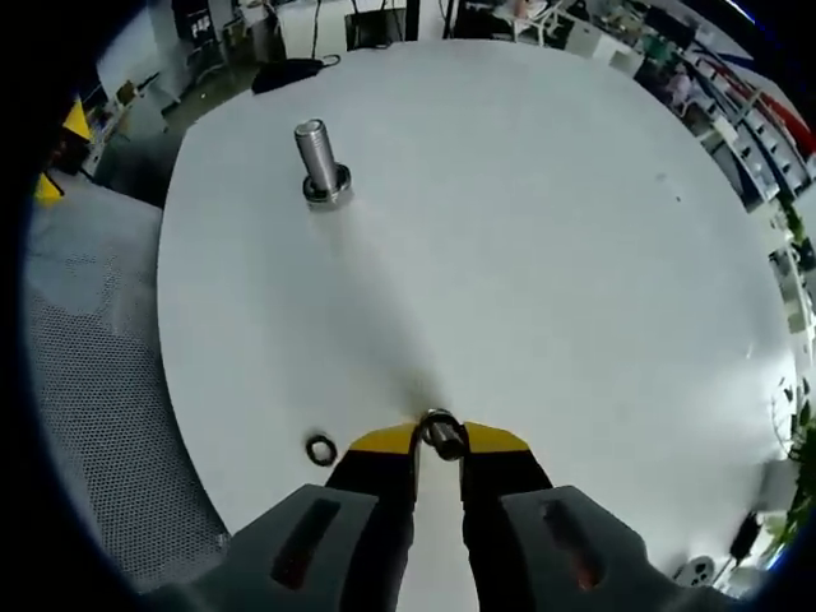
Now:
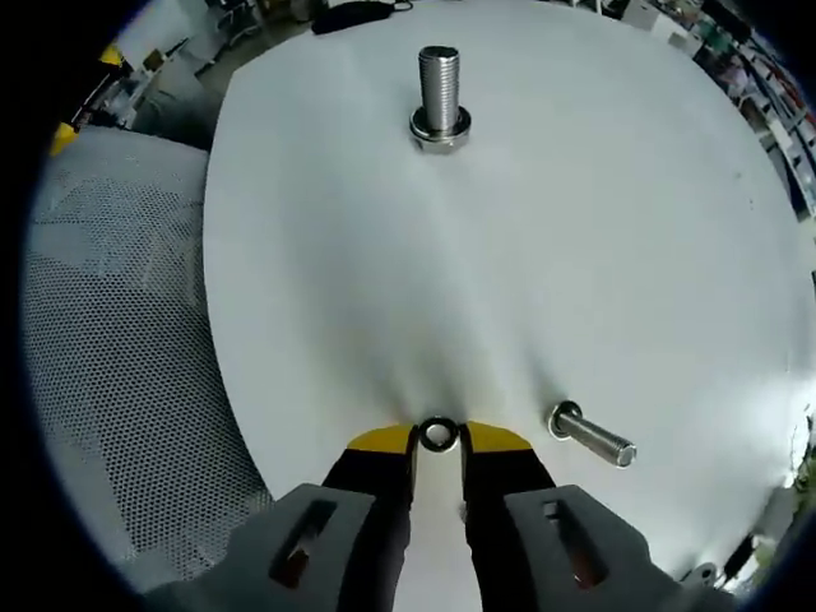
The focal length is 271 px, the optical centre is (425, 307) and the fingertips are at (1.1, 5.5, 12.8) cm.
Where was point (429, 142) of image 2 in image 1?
[318, 202]
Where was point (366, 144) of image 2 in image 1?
[275, 206]
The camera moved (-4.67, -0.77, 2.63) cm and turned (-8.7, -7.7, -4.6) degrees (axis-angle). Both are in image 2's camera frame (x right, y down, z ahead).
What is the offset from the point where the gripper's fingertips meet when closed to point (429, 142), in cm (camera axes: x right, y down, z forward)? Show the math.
Same point in image 1: (318, 202)
Lens distortion: too large to triangulate
Depth by eye ≈ 13.6 cm
Right of the camera ≈ 0.2 cm
Down from the camera ≈ -9.6 cm
From the fingertips = (right, down, depth) − fingertips = (0.2, -9.6, 13.6) − (1.1, 5.5, 12.8) = (-0.9, -15.1, 0.8) cm
Between the fingers? no
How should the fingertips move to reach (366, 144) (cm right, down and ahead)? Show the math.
Same point in image 1: (275, 206)
Lens distortion: too large to triangulate
Depth by eye ≈ 14.9 cm
Right of the camera ≈ -3.8 cm
Down from the camera ≈ -10.5 cm
From the fingertips = (right, down, depth) − fingertips = (-3.8, -10.5, 14.9) − (1.1, 5.5, 12.8) = (-4.9, -16.0, 2.1) cm
Between the fingers? no
